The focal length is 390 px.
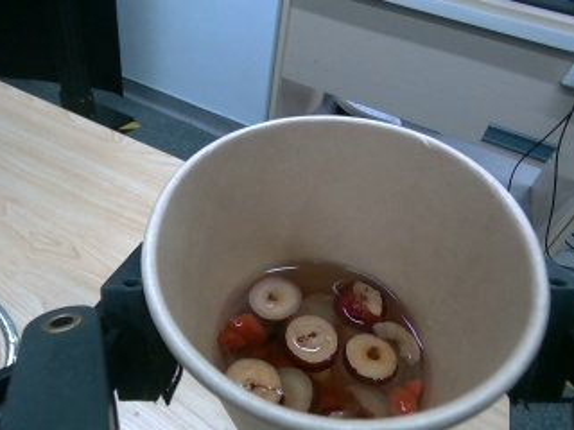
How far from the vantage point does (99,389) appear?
0.051m

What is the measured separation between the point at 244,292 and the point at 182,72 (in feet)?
5.867

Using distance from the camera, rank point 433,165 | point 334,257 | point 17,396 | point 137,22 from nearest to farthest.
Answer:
point 17,396
point 433,165
point 334,257
point 137,22

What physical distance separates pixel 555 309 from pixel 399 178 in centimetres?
4.9

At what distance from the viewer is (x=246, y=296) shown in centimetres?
12.1

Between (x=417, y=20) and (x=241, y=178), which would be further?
(x=417, y=20)

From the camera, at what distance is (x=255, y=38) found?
4.869 feet

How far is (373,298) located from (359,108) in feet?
6.359

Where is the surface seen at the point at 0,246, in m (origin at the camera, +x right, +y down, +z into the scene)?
(-0.260, 0.029, 0.355)

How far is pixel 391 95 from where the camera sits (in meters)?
1.375

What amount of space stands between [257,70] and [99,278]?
1368 mm

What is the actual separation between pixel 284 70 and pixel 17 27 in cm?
102.7

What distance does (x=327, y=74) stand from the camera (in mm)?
1447

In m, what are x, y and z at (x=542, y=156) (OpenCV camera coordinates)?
(0.829, -0.189, 1.245)

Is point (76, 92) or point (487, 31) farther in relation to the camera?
point (76, 92)

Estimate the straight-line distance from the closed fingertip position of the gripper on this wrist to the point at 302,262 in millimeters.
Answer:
29

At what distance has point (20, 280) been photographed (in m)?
0.331

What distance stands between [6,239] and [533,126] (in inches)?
53.99

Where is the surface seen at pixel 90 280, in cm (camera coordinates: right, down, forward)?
(-17.1, 5.7, 34.1)

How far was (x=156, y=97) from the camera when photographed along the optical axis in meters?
1.848

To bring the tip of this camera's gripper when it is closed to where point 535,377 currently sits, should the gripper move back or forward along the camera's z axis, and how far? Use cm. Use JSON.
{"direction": "back", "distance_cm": 4.0}

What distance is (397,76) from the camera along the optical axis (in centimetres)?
132.6

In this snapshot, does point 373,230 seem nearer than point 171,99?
Yes

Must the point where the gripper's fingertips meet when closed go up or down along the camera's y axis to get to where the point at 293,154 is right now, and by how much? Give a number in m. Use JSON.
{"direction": "up", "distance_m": 0.023}

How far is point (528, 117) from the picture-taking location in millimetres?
1202

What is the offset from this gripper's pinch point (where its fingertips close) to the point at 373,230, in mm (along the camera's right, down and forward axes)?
(17, -2, 11)

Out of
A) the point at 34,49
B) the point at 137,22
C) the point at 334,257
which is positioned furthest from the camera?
the point at 137,22
